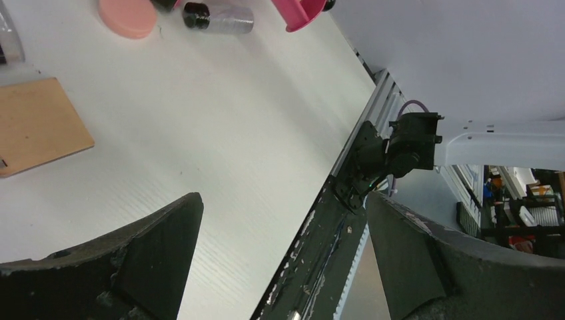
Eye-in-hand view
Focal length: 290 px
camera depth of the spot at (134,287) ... 0.082 metres
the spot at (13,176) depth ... 0.227 metres
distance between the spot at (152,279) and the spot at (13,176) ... 0.222 metres
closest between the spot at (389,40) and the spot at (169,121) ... the spot at (169,121)
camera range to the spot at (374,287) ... 0.486 metres
